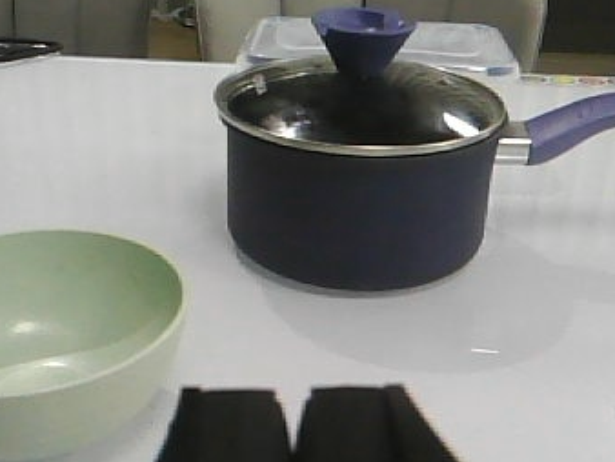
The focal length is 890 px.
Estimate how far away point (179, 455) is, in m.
0.097
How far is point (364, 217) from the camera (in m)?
0.475
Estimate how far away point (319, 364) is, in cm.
44.3
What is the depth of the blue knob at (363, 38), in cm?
53.9
